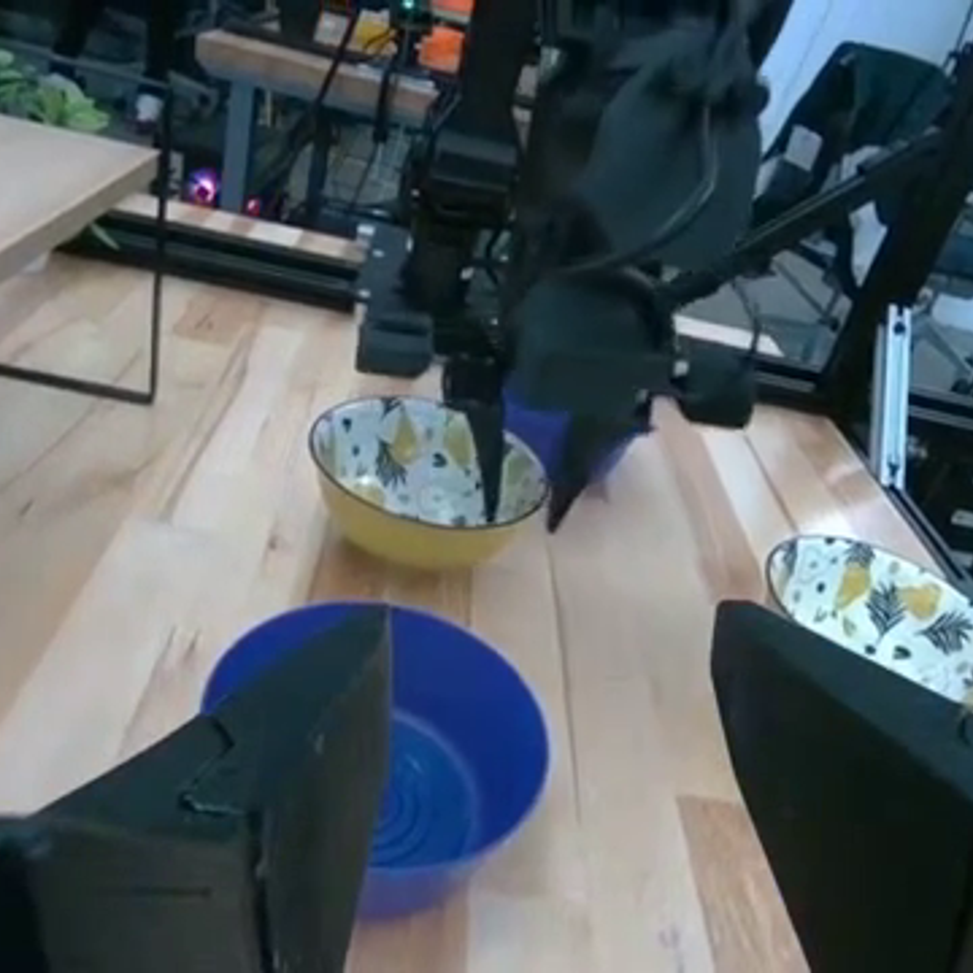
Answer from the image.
- range to the cream floral mini bowl at pixel x=420, y=485 from gripper tips: 38.3 cm
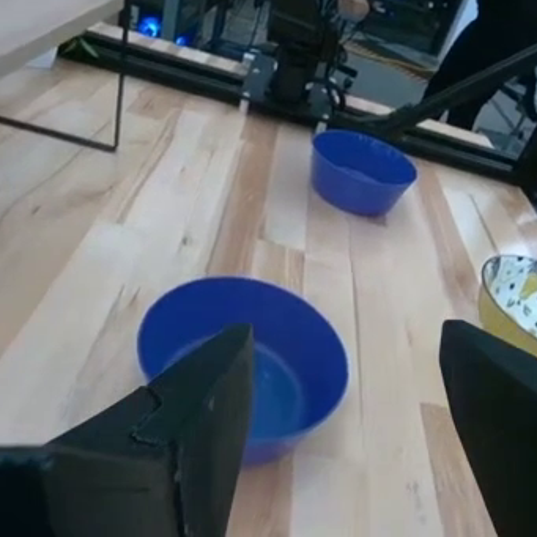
- range to the blue bowl at pixel x=299, y=355 from gripper tips: 23.0 cm
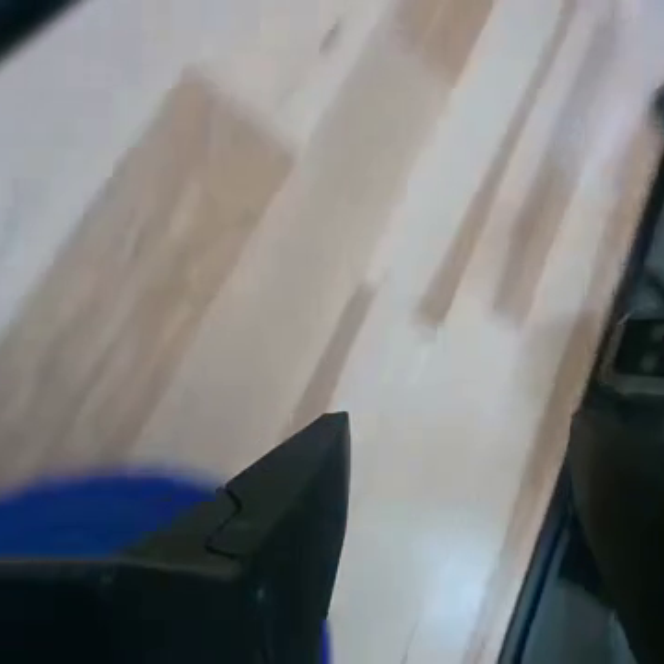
- range to the bowl at pixel x=78, y=522 from gripper tips: 13.1 cm
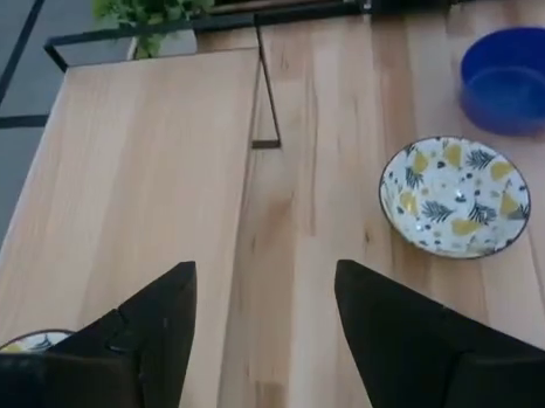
- range to the patterned bowl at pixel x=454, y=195 from gripper tips: 35.3 cm
